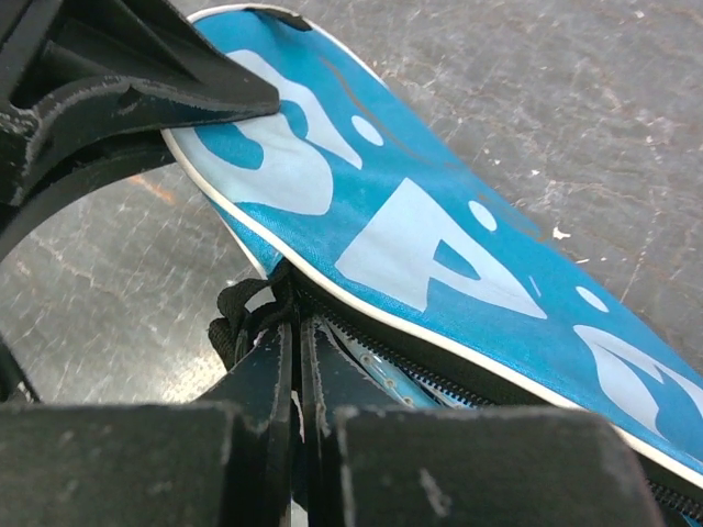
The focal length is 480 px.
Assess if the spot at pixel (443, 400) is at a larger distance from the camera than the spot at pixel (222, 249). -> nope
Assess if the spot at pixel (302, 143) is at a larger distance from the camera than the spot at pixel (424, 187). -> nope
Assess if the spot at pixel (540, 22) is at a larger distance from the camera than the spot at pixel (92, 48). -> yep
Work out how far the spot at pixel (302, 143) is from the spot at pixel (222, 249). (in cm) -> 18.1 centimetres
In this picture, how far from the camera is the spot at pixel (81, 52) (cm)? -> 11.8 centimetres
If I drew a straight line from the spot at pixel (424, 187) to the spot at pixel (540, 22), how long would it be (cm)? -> 24.1 centimetres
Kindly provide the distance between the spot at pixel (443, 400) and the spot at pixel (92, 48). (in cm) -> 14.2 centimetres
